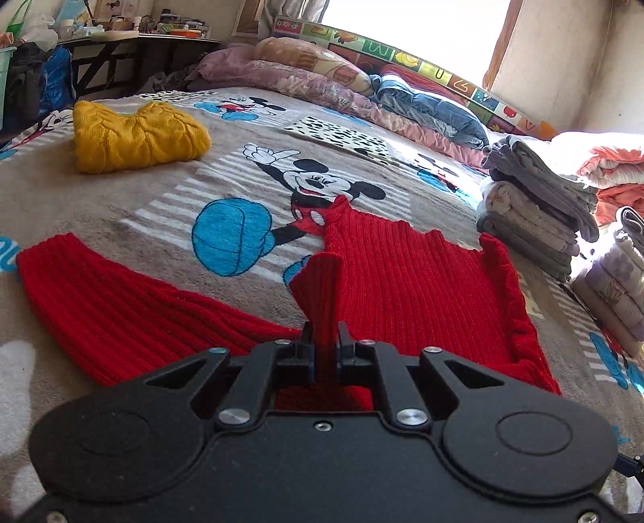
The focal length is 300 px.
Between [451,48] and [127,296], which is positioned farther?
[451,48]

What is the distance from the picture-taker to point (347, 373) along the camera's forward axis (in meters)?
0.098

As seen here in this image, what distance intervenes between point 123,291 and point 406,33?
1791 mm

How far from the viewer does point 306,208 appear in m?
0.347

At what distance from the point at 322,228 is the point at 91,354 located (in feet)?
0.831

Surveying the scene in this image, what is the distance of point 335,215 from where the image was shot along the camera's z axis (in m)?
0.323

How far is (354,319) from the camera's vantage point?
0.706 ft

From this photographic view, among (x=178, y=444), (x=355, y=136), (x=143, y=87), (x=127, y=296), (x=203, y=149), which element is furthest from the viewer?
(x=143, y=87)

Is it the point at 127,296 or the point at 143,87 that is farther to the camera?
the point at 143,87

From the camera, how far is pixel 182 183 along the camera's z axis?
1.026 ft

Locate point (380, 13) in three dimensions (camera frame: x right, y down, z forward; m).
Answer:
(0.311, -1.359, 1.218)

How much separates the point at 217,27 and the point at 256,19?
0.274m

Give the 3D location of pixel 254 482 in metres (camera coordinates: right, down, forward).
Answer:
(-0.012, 0.040, 0.041)

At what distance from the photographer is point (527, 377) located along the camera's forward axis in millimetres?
204

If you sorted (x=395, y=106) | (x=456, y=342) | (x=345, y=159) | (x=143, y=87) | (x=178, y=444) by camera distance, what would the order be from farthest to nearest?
1. (x=143, y=87)
2. (x=395, y=106)
3. (x=345, y=159)
4. (x=456, y=342)
5. (x=178, y=444)

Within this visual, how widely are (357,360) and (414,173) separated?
65.2cm

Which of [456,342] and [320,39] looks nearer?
[456,342]

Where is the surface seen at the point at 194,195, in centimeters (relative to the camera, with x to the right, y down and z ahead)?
(-14.0, -6.9, 29.9)

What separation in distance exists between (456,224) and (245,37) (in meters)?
1.668

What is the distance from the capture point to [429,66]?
4.356 ft

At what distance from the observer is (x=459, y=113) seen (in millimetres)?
1127

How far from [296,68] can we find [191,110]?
735mm

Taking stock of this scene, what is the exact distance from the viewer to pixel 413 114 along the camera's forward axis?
1.118 m
